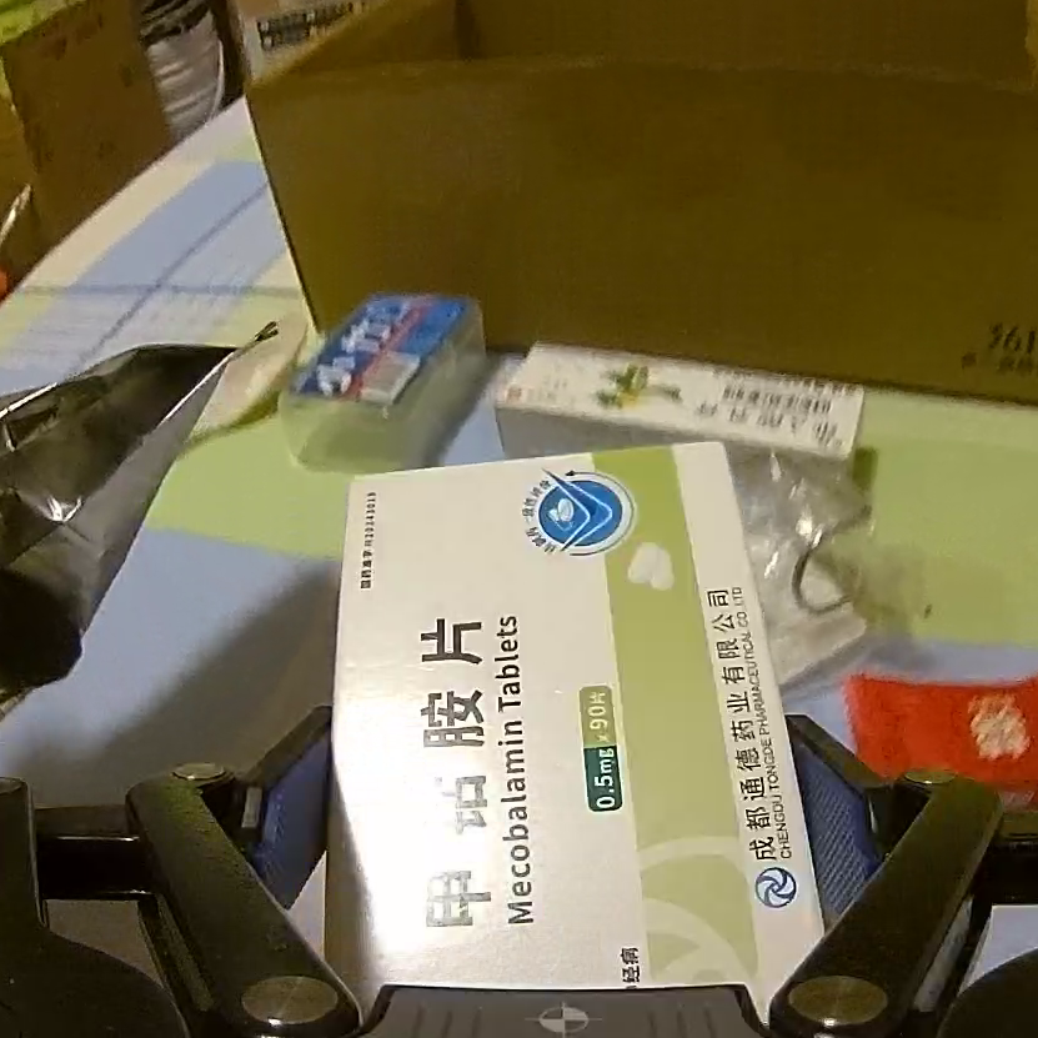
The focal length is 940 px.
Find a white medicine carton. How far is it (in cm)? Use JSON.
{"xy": [567, 796], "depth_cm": 11.9}
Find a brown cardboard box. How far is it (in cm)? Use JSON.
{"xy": [768, 159], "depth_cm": 30.0}
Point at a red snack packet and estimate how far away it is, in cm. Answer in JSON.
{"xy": [1026, 738], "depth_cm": 21.0}
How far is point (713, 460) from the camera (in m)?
0.153
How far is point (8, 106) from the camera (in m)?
1.021
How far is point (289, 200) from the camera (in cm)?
37.4
